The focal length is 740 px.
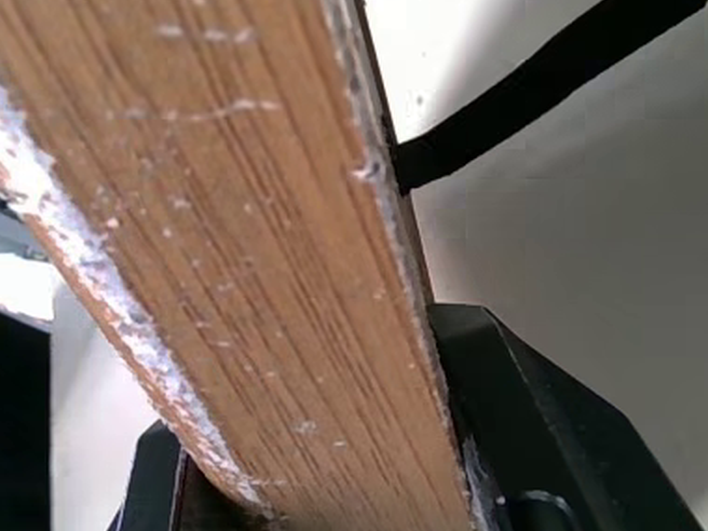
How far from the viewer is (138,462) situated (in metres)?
0.08

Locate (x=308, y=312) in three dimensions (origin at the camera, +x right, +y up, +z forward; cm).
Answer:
(-0.4, -0.4, 5.8)

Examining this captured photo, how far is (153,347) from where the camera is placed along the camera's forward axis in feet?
0.19

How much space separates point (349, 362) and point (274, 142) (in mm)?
18

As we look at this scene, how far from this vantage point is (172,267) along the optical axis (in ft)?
0.19

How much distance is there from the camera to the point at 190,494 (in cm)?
6.9

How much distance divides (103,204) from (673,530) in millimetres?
55

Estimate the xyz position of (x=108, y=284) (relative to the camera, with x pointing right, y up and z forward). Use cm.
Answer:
(-2.0, -0.1, 5.7)

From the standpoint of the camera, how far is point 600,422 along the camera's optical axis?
6.7 cm

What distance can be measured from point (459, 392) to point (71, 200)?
3.9 cm

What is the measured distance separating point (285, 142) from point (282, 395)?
2.1 cm

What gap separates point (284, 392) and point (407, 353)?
0.035 feet

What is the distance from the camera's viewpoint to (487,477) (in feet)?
0.21

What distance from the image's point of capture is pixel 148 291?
0.06 m

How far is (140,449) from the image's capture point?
7.8 cm

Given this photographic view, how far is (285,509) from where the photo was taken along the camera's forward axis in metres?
0.07

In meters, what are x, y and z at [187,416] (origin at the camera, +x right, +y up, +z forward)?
(-0.015, -0.013, 0.062)
